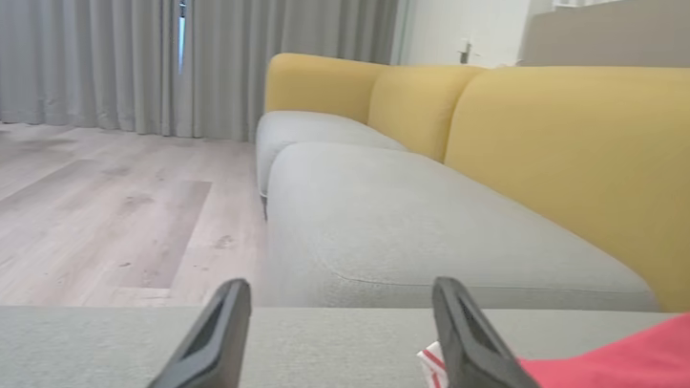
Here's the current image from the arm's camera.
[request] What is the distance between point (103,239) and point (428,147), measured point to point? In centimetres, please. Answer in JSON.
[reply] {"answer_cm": 118.1}
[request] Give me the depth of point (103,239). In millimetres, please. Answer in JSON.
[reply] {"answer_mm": 1464}
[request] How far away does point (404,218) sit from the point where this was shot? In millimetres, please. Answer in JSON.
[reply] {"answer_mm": 781}
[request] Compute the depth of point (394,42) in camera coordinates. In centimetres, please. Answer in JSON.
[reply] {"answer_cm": 368.1}
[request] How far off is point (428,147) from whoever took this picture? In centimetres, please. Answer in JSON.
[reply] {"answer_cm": 180.4}
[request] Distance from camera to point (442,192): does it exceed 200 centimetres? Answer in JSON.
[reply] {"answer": false}
